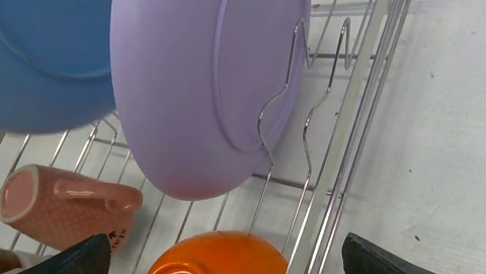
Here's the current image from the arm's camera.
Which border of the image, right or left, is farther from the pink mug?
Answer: right
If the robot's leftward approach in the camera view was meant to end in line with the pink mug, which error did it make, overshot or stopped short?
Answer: stopped short
